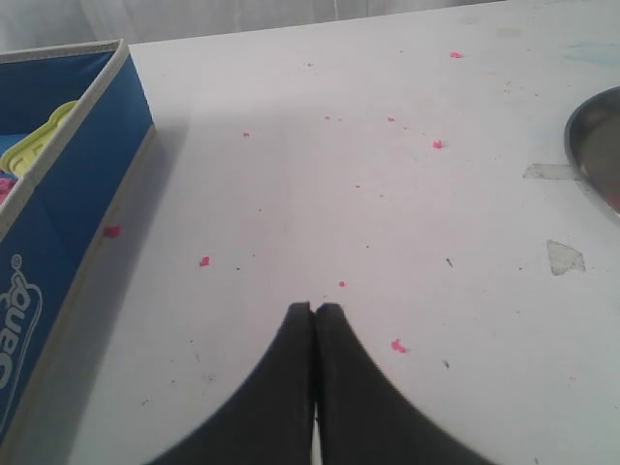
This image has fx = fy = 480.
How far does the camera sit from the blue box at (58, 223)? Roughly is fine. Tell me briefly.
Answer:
Estimated at 299 mm.
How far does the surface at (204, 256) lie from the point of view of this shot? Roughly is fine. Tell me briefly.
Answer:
It's 331 mm away.
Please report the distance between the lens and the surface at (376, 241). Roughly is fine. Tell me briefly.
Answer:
The surface at (376, 241) sits about 330 mm away.
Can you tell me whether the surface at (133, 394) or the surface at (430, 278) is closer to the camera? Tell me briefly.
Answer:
It's the surface at (133, 394).
